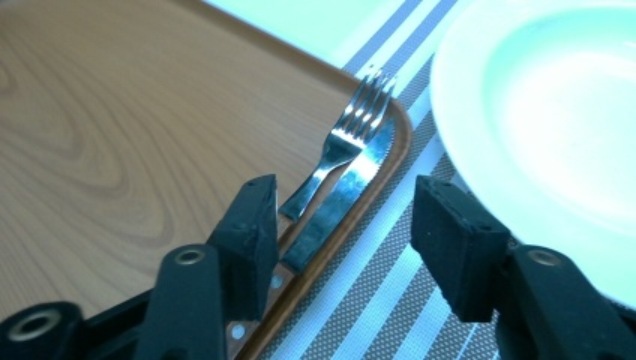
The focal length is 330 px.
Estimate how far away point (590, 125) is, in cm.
18.5
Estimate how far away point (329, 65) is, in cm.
21.4
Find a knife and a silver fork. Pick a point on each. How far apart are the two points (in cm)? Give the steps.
Knife: at (359, 176), depth: about 18.4 cm
Silver fork: at (356, 125), depth: about 19.8 cm
Gap in the image plane: about 3.1 cm
Depth gap = 19.8 - 18.4 = 1.4 cm
Distance = sqrt(gap in the image plane^2 + depth gap^2) = sqrt(3.1^2 + 1.4^2) = 3.4 cm
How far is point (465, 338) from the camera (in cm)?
15.1
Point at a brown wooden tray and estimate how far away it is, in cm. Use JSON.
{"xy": [164, 105], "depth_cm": 22.3}
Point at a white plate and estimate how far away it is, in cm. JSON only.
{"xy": [533, 83], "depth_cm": 19.9}
